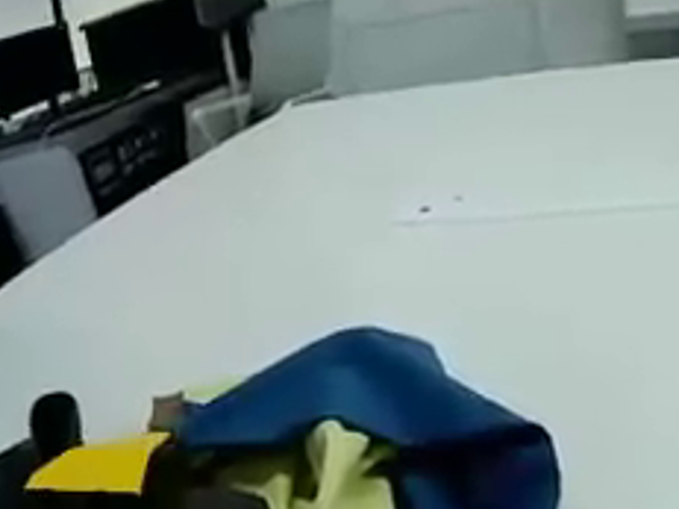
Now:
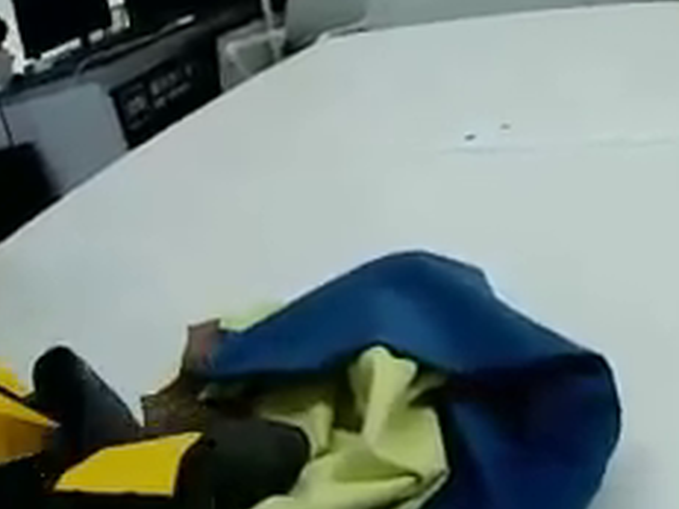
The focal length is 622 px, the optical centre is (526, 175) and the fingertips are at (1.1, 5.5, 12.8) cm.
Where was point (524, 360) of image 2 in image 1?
[469, 432]
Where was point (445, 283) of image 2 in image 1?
[394, 360]
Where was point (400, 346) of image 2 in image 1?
[351, 419]
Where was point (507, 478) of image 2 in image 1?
out of view
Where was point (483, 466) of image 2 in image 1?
out of view
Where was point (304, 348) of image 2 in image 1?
[262, 421]
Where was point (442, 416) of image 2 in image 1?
[394, 485]
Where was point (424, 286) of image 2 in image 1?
[374, 363]
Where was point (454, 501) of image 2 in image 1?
out of view
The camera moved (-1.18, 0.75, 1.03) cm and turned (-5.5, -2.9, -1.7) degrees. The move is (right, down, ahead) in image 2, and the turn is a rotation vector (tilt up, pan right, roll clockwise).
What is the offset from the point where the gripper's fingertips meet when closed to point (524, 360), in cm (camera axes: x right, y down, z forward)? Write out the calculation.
In image 1: (469, 432)
Lens distortion: too large to triangulate
Depth ≈ 21.5 cm
Right of the camera ≈ -0.1 cm
Down from the camera ≈ 6.6 cm
Offset = (right, down, depth) - fingertips = (-0.1, 6.6, 21.5) - (1.1, 5.5, 12.8) = (-1.2, 1.1, 8.7) cm
Between the fingers? no
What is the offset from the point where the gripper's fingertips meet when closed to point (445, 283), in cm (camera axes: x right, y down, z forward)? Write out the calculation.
In image 1: (394, 360)
Lens distortion: too large to triangulate
Depth ≈ 25.7 cm
Right of the camera = (x - centre x) × depth / focal length = (445 - 526) × 25.7 / 622 = -3.3 cm
Down from the camera = (y - centre y) × depth / focal length = (283 - 175) × 25.7 / 622 = 4.5 cm
Offset = (right, down, depth) - fingertips = (-3.3, 4.5, 25.7) - (1.1, 5.5, 12.8) = (-4.4, -1.0, 12.9) cm
Between the fingers? no
